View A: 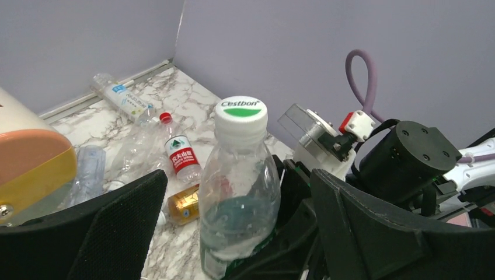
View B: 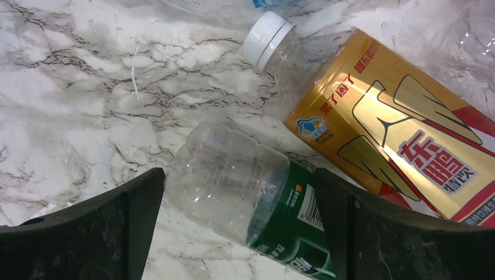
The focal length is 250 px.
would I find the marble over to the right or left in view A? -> Left
